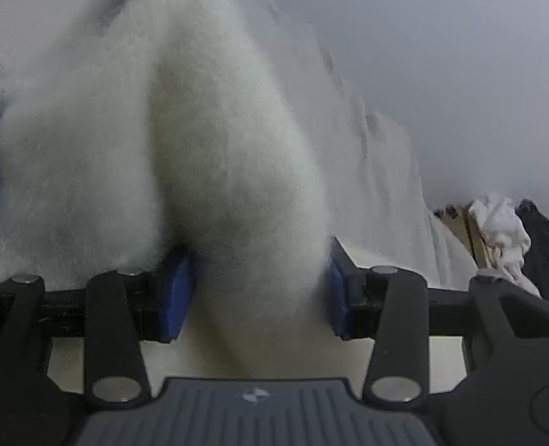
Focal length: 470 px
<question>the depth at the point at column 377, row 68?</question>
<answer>1.179 meters.</answer>
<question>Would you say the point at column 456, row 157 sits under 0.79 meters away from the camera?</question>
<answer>No.</answer>
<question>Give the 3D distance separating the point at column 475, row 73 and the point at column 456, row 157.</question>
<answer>0.247 meters.</answer>
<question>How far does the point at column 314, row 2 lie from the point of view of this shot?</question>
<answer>1.125 meters.</answer>
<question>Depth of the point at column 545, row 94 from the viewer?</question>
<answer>1.099 meters.</answer>
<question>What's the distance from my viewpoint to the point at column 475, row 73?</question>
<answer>1.121 meters.</answer>
